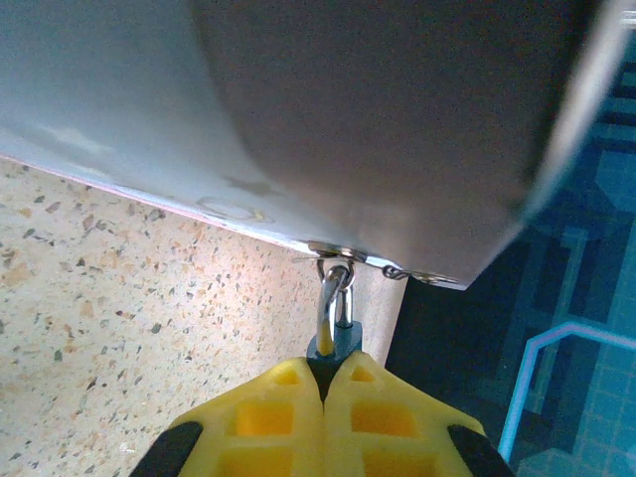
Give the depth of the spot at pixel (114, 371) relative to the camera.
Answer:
10.9 cm, roughly.
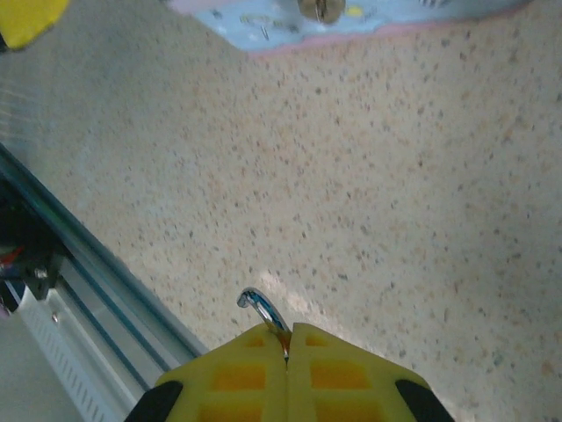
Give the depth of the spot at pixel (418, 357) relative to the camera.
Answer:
16.7 cm, roughly.
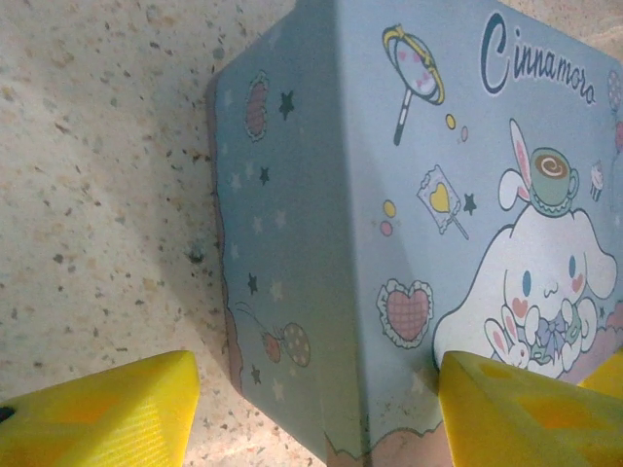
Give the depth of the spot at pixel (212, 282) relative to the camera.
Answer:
13.5 cm, roughly.
